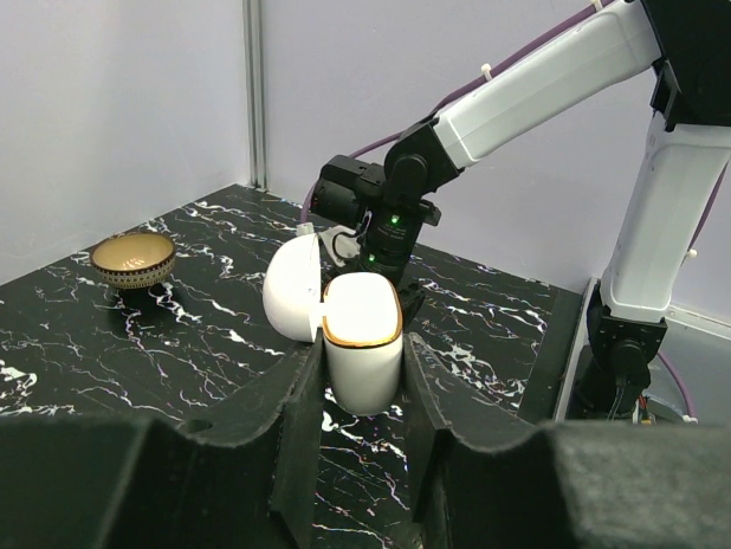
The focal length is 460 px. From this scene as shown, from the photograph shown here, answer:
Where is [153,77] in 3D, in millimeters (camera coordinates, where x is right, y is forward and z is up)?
(-350, 761, 325)

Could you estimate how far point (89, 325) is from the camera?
23.58 inches

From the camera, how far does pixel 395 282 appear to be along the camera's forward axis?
534 mm

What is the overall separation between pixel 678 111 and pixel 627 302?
0.603 feet

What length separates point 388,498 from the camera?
1.431 ft

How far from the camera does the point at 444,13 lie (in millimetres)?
736

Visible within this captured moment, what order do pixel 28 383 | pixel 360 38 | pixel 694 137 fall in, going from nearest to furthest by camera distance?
pixel 694 137, pixel 28 383, pixel 360 38

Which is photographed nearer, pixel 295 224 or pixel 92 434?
pixel 92 434

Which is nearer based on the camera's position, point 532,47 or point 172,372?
point 532,47

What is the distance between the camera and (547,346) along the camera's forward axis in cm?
64.7

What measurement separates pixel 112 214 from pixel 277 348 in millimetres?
415

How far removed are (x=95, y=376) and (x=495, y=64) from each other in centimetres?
71.9

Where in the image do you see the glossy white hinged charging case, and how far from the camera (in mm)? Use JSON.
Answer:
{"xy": [364, 318], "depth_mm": 127}

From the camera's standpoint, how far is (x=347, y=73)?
33.82 inches

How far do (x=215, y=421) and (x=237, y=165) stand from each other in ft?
3.31

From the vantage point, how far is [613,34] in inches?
13.83

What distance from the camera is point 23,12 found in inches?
22.68

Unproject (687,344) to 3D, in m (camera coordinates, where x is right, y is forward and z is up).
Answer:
(0.481, 0.676, -0.105)
